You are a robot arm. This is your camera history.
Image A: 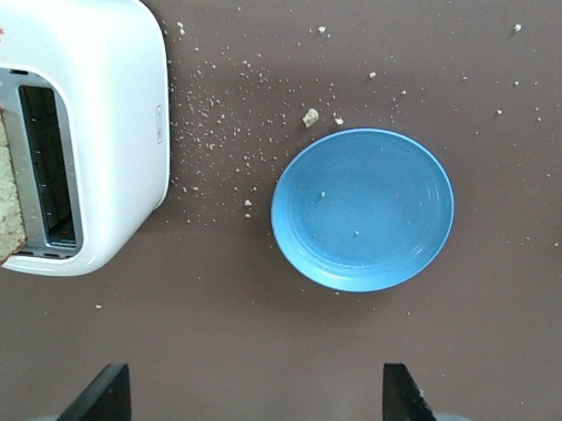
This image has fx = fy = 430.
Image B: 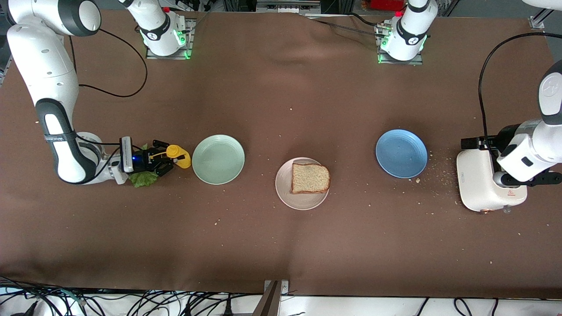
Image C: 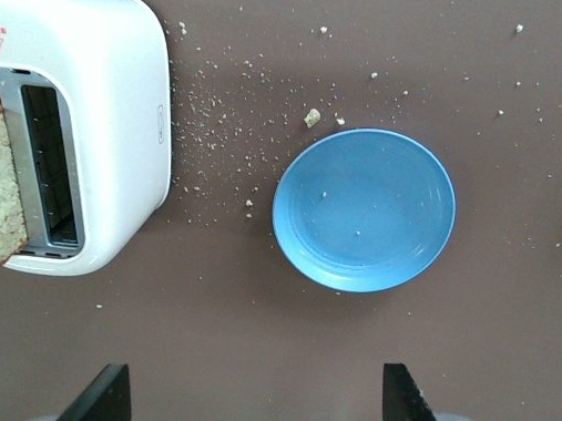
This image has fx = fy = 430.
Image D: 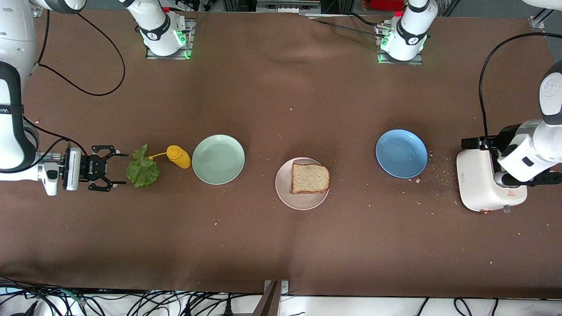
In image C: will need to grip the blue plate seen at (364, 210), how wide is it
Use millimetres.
The blue plate seen at (364, 210): about 195 mm.
